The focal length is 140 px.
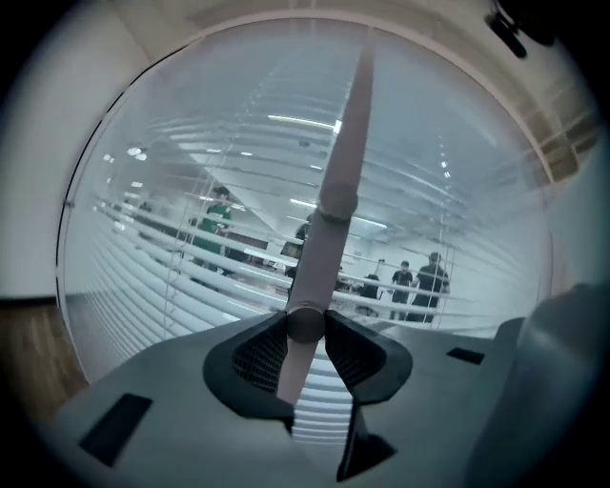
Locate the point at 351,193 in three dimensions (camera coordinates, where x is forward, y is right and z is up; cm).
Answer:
(10.6, 3.6, 3.9)

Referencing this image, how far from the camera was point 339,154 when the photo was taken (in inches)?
4.62

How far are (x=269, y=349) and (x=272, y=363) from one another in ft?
0.044

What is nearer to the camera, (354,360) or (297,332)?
(354,360)

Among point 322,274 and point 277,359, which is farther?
point 322,274

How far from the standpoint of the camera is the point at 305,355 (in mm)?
105

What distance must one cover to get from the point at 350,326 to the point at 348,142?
14.9cm

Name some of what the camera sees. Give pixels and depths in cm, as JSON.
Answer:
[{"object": "wand", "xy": [335, 190], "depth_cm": 10.5}]

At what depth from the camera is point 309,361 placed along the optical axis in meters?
0.105

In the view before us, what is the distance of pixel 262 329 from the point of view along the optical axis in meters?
0.066

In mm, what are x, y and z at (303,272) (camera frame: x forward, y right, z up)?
(113, -1, -23)

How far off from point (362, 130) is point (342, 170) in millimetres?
54

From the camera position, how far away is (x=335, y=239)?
119mm

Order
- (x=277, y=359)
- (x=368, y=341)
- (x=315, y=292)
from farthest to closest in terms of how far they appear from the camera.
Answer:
(x=315, y=292), (x=277, y=359), (x=368, y=341)

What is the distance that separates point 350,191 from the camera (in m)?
0.107

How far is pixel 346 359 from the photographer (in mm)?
70

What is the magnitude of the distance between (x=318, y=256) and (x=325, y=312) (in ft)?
0.143

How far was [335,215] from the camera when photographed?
104 millimetres
